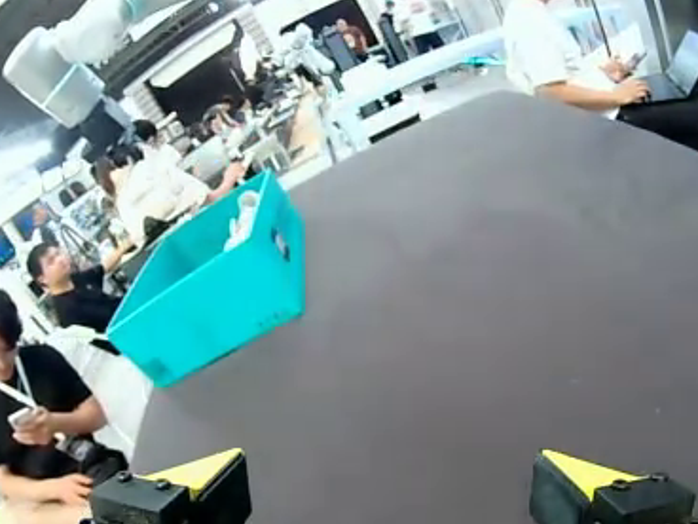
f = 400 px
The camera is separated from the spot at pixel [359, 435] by 351 mm.
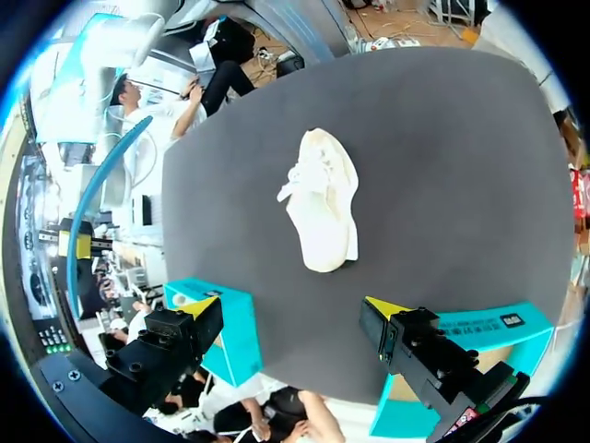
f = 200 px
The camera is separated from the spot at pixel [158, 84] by 1464 mm.
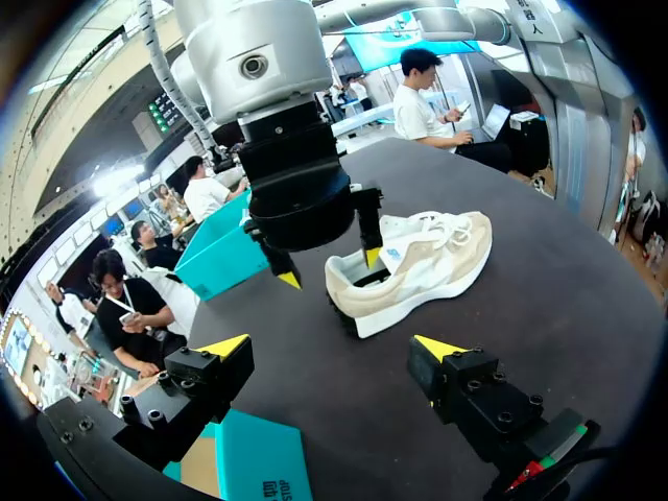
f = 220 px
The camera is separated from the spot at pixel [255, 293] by 510 mm.
